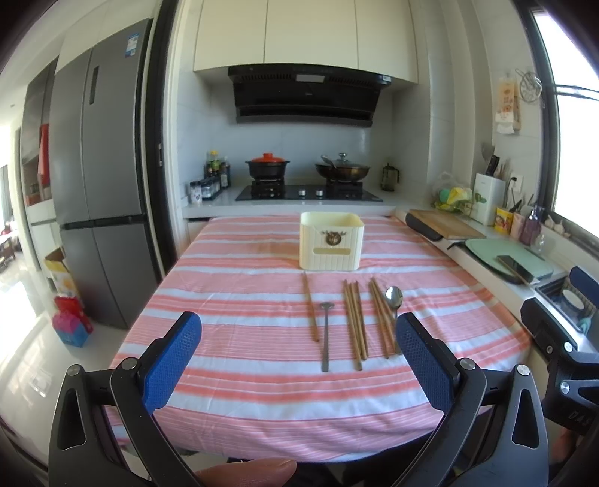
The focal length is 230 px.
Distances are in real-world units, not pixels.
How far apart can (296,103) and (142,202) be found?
3.350ft

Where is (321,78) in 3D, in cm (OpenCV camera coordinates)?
(13.3, -93.7, 102.1)

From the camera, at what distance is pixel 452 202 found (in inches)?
37.11

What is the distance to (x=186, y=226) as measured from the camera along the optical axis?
3.328 feet

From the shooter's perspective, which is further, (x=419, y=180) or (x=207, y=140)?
(x=207, y=140)

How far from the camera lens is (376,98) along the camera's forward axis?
115.7 cm

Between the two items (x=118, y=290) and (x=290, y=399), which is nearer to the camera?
(x=290, y=399)

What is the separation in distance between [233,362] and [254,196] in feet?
3.09

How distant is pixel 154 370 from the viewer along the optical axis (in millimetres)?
63

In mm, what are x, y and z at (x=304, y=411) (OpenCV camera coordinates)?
(10, 217, 252)

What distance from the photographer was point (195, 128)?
107.0 cm

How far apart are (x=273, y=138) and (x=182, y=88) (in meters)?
0.72

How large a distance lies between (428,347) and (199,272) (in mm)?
584

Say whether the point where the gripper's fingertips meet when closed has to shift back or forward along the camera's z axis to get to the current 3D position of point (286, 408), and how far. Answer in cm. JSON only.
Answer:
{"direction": "forward", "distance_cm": 12.5}

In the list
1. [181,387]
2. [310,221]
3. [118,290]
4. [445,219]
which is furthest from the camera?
[118,290]

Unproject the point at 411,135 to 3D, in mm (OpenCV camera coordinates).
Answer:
(691, -685, 1160)

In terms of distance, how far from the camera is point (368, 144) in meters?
1.45

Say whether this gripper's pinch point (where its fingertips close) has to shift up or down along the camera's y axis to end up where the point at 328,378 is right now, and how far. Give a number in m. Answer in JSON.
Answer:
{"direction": "down", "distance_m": 0.160}

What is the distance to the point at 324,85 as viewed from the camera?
110.5 cm

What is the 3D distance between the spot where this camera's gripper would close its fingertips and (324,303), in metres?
0.36

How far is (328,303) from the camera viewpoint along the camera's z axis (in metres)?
0.48

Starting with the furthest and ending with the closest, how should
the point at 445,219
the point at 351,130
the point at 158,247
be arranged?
the point at 351,130
the point at 158,247
the point at 445,219

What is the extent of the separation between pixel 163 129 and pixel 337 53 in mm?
945

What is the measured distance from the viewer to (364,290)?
0.52 metres

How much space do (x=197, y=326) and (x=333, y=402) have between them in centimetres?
25.3

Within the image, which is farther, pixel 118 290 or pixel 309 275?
pixel 118 290

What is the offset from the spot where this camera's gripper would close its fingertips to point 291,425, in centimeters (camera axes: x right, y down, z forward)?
(-0.8, 19.3, 10.3)
